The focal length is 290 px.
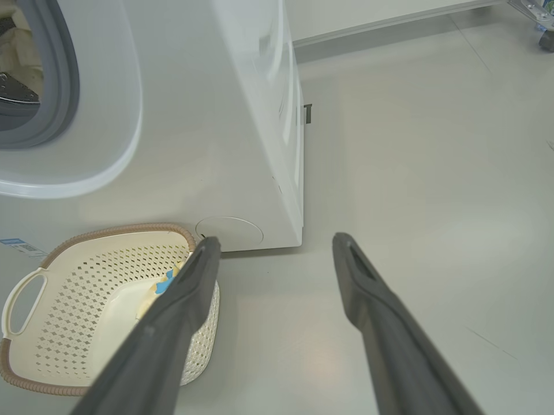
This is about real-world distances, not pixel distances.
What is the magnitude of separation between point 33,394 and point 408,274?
0.674 meters

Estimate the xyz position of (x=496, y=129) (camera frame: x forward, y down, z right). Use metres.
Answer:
(0.554, -0.156, 0.440)

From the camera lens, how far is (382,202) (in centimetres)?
52.3

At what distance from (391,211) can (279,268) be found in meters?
0.225

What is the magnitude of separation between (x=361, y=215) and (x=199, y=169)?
31.1 cm

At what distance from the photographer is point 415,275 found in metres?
0.431

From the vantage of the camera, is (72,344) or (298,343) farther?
(72,344)

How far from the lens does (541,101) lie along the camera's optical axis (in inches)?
22.32

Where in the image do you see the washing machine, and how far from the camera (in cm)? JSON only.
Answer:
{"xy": [231, 116], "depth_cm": 27.4}

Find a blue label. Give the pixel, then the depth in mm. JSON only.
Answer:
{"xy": [18, 245], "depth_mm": 544}

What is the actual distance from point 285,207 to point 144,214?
215 mm

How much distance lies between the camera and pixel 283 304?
18.01 inches

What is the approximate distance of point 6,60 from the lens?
0.377 meters

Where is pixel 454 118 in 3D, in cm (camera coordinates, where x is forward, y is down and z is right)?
(59.7, -19.2, 38.1)

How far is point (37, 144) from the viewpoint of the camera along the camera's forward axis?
1.151ft

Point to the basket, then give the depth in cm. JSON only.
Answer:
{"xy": [82, 276], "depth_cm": 51.4}

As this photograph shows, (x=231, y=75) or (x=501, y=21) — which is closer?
(x=231, y=75)

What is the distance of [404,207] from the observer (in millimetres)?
504

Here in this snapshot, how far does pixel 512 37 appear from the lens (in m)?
0.705

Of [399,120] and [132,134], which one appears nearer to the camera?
[132,134]
